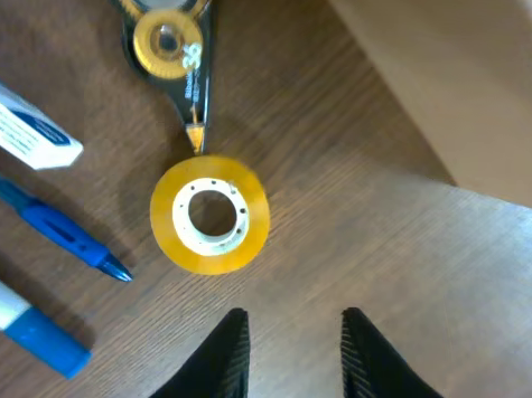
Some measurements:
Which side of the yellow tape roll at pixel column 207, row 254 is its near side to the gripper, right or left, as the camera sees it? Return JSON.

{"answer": "right"}

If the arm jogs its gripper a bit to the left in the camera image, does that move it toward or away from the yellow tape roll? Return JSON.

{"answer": "toward"}

